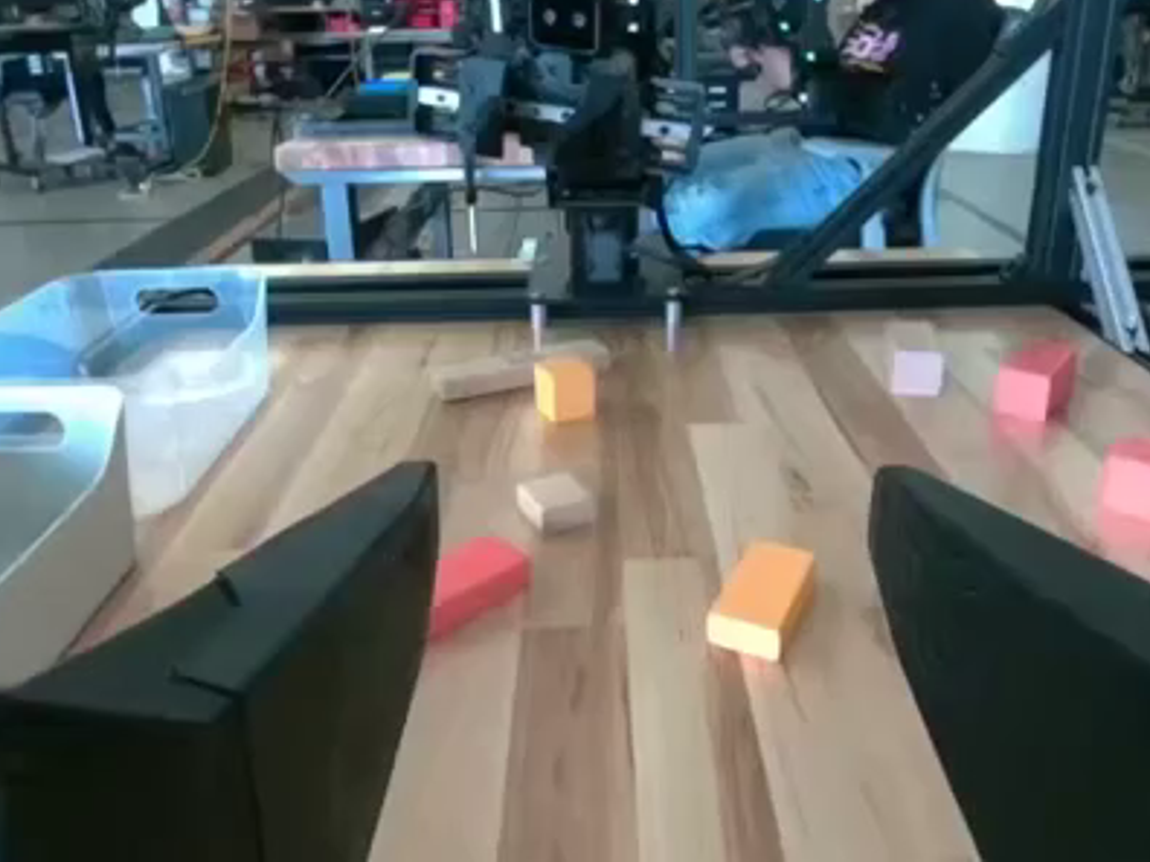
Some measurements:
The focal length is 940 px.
Prompt: Which is the far one, the red block at (1035, 381) or the orange block at (765, 596)?
Response: The red block.

Prompt: Measure the width of the orange block at (765, 596) from the image. (in metres)
Response: 0.033 metres.

Prompt: Please work out how wide the red block at (1035, 381) is. (in metres)
Response: 0.045 metres.

